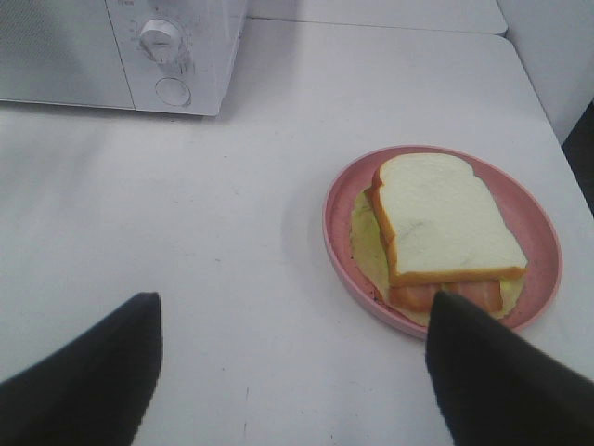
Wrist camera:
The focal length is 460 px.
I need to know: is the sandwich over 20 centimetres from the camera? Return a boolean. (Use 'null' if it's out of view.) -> True
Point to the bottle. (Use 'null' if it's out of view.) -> null
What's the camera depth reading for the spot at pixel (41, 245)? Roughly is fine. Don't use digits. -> Forty-two centimetres.
